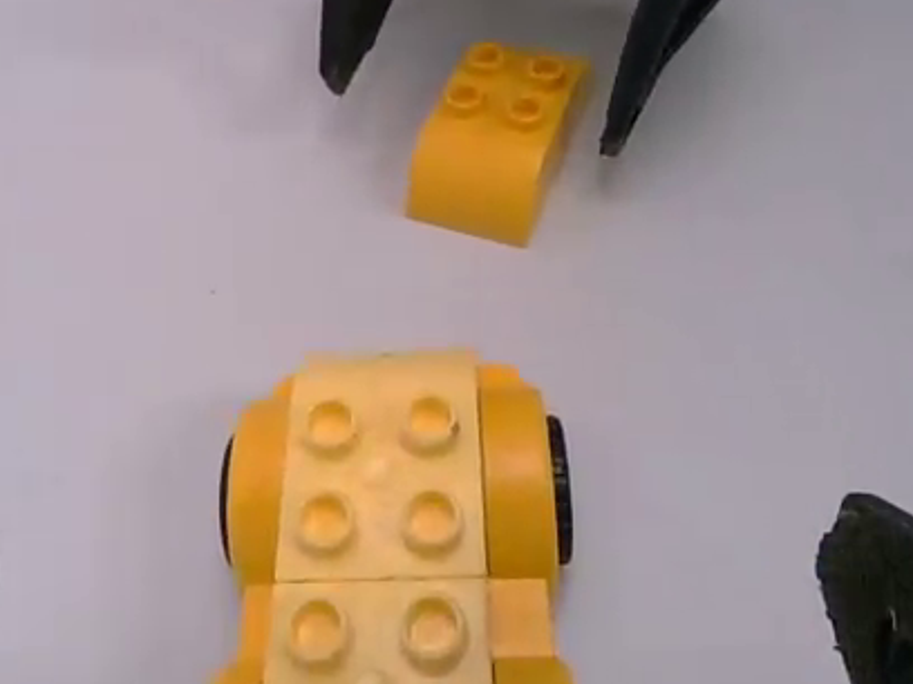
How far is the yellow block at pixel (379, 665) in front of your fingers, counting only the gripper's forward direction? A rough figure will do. approx. 0.01 m
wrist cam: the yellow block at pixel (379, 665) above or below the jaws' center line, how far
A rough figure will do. down: 0.04 m
